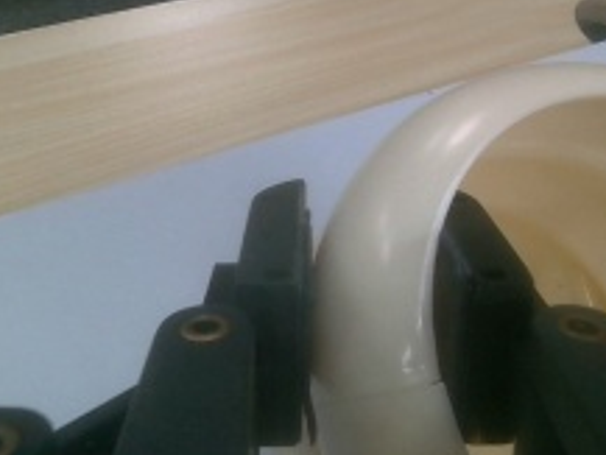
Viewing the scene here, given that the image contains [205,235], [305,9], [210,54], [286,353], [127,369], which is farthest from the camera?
[305,9]

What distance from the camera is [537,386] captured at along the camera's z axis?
6.4cm

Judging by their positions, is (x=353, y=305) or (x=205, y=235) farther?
(x=205, y=235)

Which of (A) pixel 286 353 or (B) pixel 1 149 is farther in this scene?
(B) pixel 1 149

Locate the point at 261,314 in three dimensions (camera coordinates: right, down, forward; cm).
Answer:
(-0.5, 1.0, 7.3)

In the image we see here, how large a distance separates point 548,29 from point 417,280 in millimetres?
297

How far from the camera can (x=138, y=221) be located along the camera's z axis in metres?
0.205

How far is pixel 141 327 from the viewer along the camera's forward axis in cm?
18.8

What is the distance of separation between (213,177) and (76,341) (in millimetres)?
72

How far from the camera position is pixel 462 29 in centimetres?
31.2

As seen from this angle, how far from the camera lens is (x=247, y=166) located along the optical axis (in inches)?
8.78

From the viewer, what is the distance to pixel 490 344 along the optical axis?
0.072 m

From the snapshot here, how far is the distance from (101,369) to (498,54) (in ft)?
0.796

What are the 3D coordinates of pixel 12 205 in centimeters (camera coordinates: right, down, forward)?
(-10.8, -0.8, 22.4)

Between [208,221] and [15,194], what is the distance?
0.256 feet

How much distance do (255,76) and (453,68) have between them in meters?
0.100

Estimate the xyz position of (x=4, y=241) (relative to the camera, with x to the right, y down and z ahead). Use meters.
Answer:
(-0.096, 0.004, 0.194)

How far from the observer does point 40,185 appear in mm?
230

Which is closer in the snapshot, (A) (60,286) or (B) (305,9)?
(A) (60,286)

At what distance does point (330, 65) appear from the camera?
0.284 meters

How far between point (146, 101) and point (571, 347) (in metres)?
0.224

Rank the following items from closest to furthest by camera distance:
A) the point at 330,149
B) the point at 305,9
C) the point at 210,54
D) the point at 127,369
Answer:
the point at 127,369, the point at 330,149, the point at 210,54, the point at 305,9

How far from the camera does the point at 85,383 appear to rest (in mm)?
178
